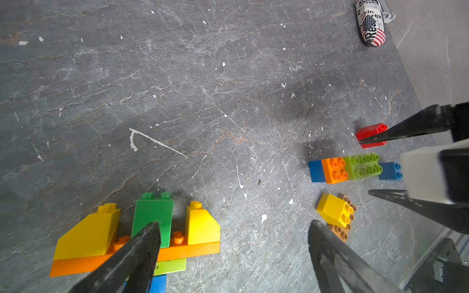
How far must the fingertips go to be at the green brick seen at (x=154, y=210)?
roughly 9cm
How far must the fingertips go to be at the blue cube seen at (x=391, y=173)?
roughly 38cm
